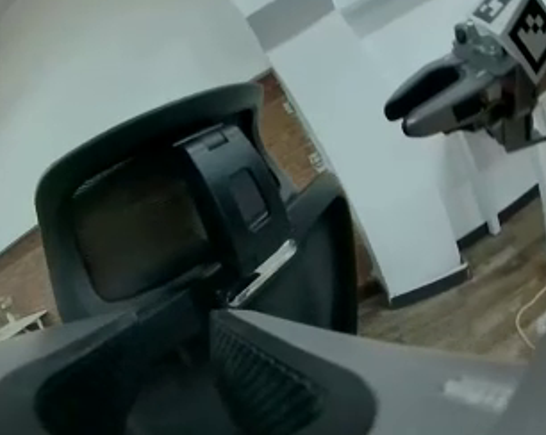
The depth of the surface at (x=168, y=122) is 179 mm.
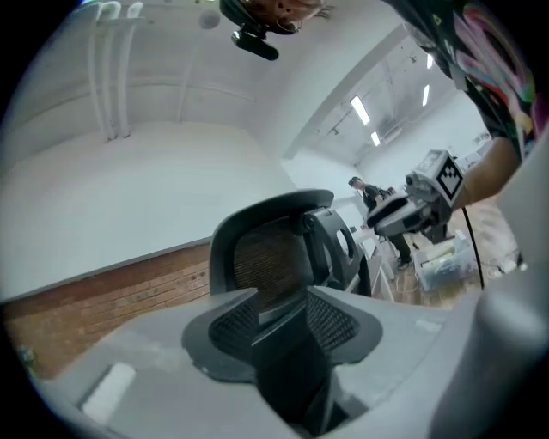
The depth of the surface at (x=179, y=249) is 777 mm.
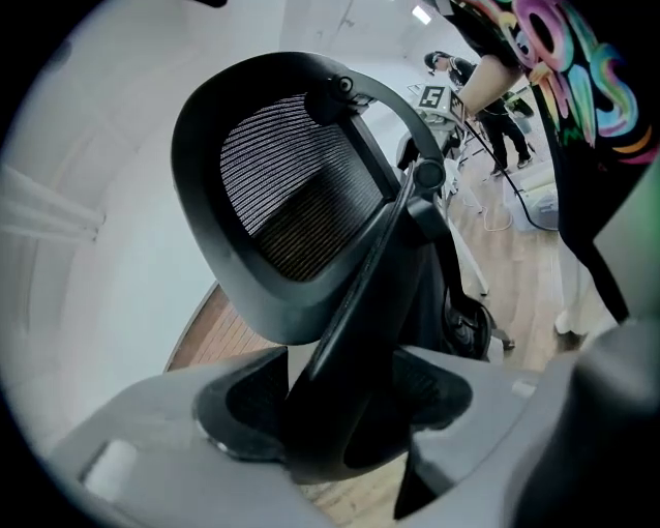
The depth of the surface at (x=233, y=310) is 986 mm.
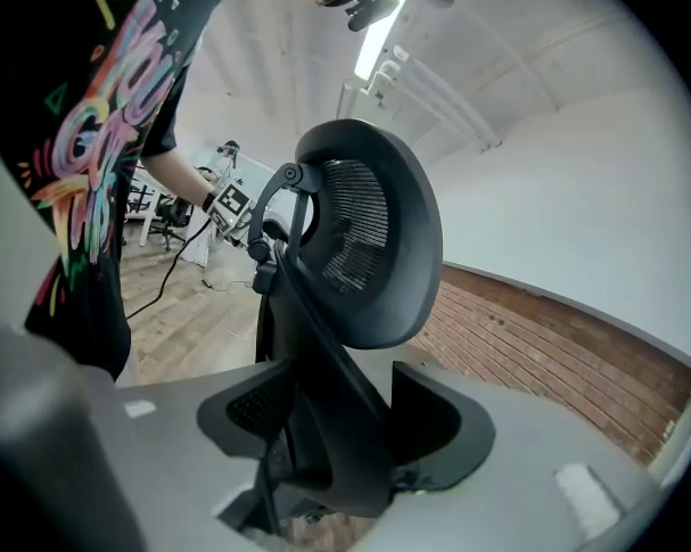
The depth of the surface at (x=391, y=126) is 1975 mm.
